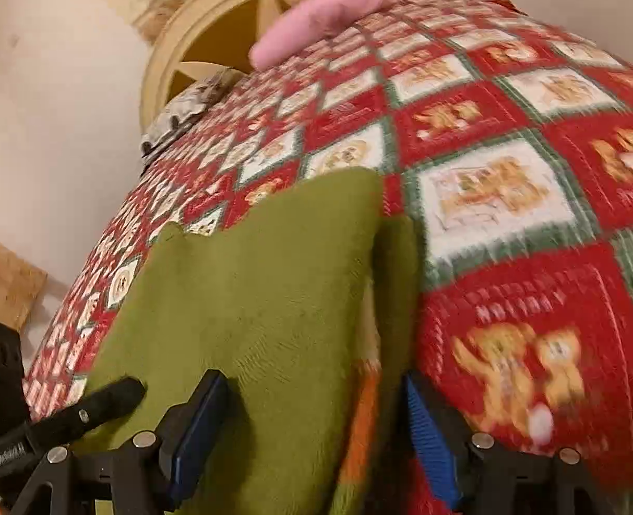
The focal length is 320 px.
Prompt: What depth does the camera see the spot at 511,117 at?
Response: about 0.170 meters

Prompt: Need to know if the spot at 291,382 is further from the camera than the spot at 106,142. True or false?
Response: false

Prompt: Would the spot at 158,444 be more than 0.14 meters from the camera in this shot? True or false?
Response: false

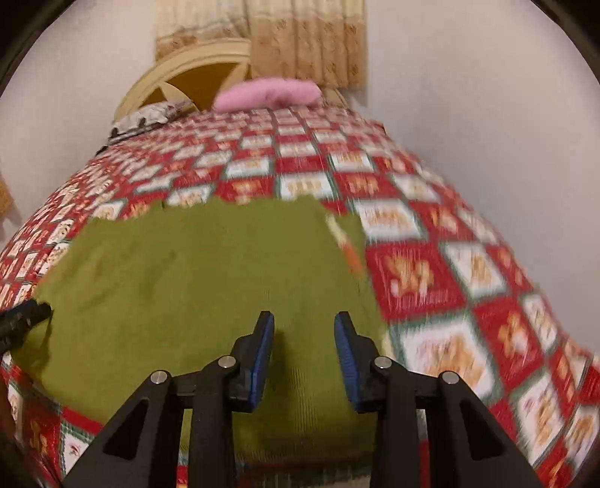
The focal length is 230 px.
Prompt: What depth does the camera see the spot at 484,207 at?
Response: about 1.005 meters

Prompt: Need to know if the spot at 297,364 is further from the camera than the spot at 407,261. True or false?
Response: false

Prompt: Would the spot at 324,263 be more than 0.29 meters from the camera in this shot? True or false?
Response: false

